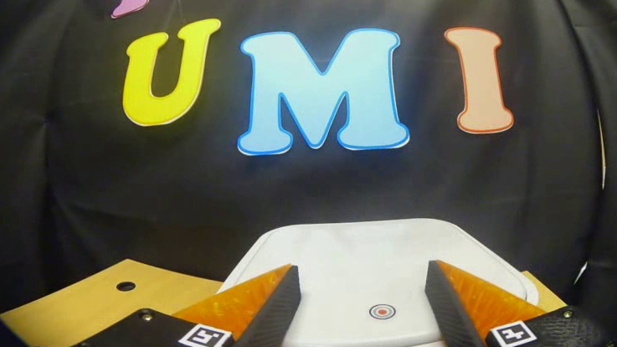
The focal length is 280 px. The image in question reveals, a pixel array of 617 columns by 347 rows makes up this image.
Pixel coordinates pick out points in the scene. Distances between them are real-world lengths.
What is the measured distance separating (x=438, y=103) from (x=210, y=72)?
1.657ft

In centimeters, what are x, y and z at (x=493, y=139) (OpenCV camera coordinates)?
(40.0, -8.1, 47.9)

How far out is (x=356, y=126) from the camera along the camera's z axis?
508mm

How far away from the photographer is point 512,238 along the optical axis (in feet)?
1.607

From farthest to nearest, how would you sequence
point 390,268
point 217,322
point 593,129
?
point 593,129 → point 390,268 → point 217,322

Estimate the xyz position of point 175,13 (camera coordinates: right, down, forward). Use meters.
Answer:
(-0.394, -0.462, 0.533)

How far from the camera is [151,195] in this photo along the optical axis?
588 mm

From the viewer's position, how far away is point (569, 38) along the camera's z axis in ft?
1.275

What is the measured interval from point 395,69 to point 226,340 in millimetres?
560

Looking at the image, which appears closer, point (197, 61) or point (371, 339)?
point (371, 339)

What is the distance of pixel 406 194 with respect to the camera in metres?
0.512

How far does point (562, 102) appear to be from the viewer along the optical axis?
0.424 m

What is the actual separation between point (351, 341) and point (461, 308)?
0.204 feet

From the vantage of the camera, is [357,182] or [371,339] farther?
[357,182]

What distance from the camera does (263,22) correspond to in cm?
51.6

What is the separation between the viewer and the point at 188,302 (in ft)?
1.538

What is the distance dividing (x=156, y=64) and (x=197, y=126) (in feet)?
0.791

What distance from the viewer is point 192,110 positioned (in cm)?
54.8

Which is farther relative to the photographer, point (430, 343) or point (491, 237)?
point (491, 237)

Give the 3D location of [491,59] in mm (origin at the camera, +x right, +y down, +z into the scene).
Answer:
(408, -298, 457)

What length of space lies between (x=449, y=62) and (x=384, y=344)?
0.589 m

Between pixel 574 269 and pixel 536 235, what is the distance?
0.265 metres

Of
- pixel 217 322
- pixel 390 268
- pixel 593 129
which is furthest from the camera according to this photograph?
pixel 593 129
